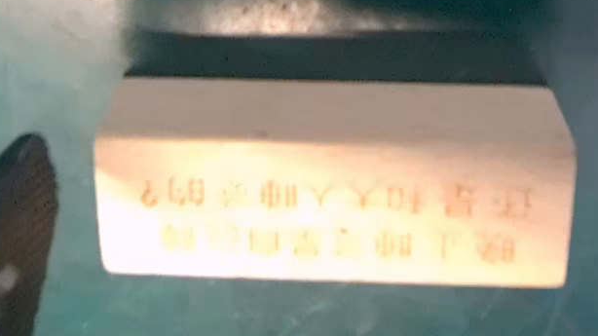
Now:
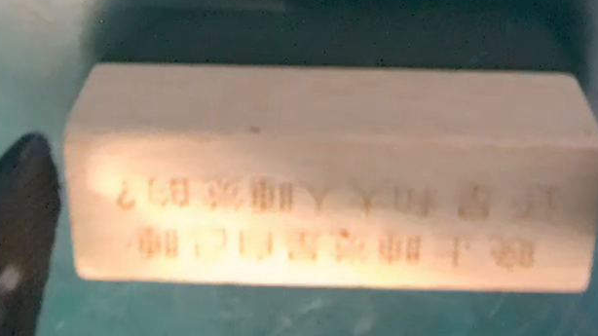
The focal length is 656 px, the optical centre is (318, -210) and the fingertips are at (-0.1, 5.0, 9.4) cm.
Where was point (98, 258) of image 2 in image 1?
[123, 254]
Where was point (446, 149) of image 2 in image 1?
[434, 153]
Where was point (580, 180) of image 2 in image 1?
[554, 182]
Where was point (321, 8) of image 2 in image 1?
[323, 28]
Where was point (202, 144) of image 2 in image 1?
[215, 148]
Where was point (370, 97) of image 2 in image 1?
[364, 106]
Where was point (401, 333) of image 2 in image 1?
[400, 334]
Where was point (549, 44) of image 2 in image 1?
[527, 60]
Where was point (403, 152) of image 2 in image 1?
[395, 156]
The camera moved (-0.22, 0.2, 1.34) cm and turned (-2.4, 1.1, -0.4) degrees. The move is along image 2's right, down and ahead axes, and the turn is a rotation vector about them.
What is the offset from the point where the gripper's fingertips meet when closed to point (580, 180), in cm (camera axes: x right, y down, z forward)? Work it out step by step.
Same point in image 1: (554, 182)
Lens distortion: small
Without the rotation = (554, 182) rotated by (2.4, -1.1, 0.4) degrees = (532, 145)
Shift in x = 532 - 580 = -48 px
Pixels from centre = 532 - 318 = 214 px
Depth = (focal length × move right - pixels from centre × move ahead) / shift = (656 × (-0.22) - 214 × 1.34) / (-48) = (-144.32 - 286.76) / (-48) = -431.08 / (-48) = 9.0 cm
Right of the camera ≈ 3.6 cm
Down from the camera ≈ 5.0 cm
Offset = (right, down, depth) - fingertips = (3.6, 5.0, 9.0) - (-0.1, 5.0, 9.4) = (3.7, 0.0, -0.4) cm
Between the fingers? maybe
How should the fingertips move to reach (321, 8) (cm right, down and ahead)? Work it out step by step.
Same point in image 1: (323, 28)
Lens distortion: small
Without the rotation = (323, 28) rotated by (2.4, -1.1, 0.4) degrees = (309, -3)
Shift in x = 309 - 321 = -12 px
Pixels from centre = 309 - 318 = -9 px
Depth = (focal length × move right - pixels from centre × move ahead) / shift = (656 × (-0.22) - (-9) × 1.34) / (-12) = (-144.32 - (-12.06)) / (-12) = -132.26 / (-12) = 11.0 cm
Right of the camera ≈ 0.1 cm
Down from the camera ≈ 3.4 cm
Offset = (right, down, depth) - fingertips = (0.1, 3.4, 11.0) - (-0.1, 5.0, 9.4) = (0.2, -1.6, 1.6) cm
Between the fingers? no
